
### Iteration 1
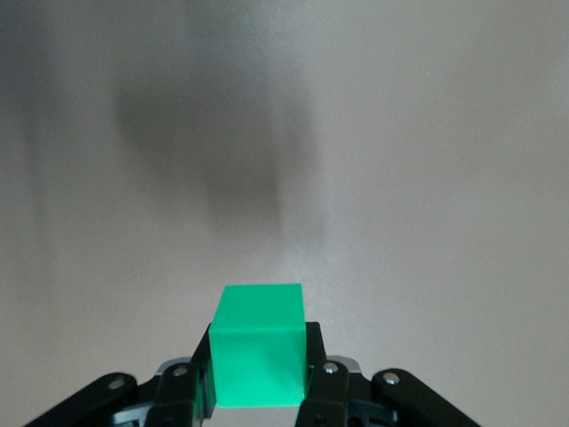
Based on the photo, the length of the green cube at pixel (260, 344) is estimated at 5 centimetres.

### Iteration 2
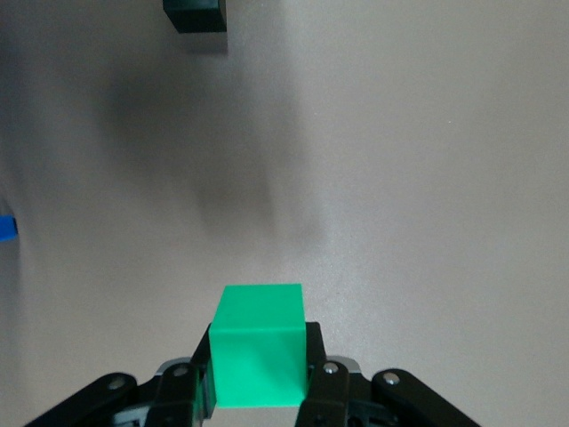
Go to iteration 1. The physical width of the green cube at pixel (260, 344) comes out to 4 centimetres.
